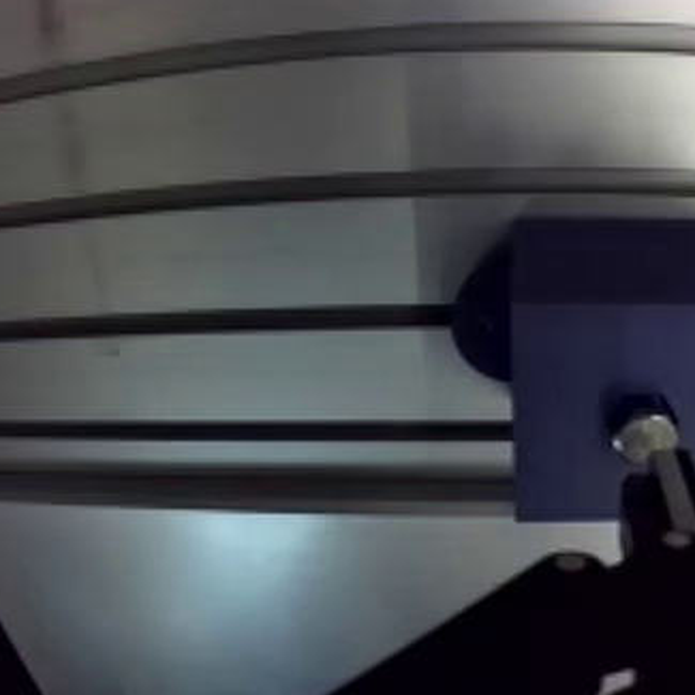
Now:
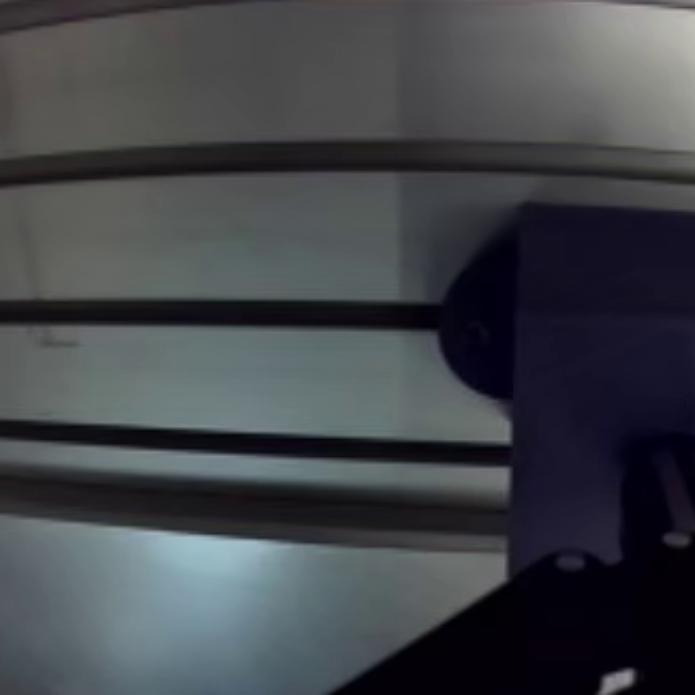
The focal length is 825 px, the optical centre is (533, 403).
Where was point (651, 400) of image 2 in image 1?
[621, 369]
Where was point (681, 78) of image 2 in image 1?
[640, 108]
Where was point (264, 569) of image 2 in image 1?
[307, 542]
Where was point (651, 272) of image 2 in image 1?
[619, 268]
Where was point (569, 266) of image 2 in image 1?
[554, 266]
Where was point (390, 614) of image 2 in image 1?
[419, 577]
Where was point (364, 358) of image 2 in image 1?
[390, 352]
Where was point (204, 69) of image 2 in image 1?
[247, 117]
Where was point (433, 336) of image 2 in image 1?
[447, 331]
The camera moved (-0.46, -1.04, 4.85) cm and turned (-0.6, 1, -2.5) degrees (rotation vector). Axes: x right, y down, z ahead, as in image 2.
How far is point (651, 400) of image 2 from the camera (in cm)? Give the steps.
Match in image 1: (621, 369)
Lens distortion: small
Corrected for the turn = (621, 369) rotated by (0.6, -1, 2.5) degrees = (608, 364)
Disparity in x = 608 - 651 = -43 px
Pixels from centre = 608 - 533 = 75 px
Depth = (focal length × move right - pixels from centre × move ahead) / disparity = (825 × (-0.46) - 75 × 4.85) / (-43) = (-379.5 - 363.75) / (-43) = -743.25 / (-43) = 17.3 cm
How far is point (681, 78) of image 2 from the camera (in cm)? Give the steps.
Match in image 1: (640, 108)
Lens distortion: too large to triangulate
Depth by eye ≈ 20.4 cm
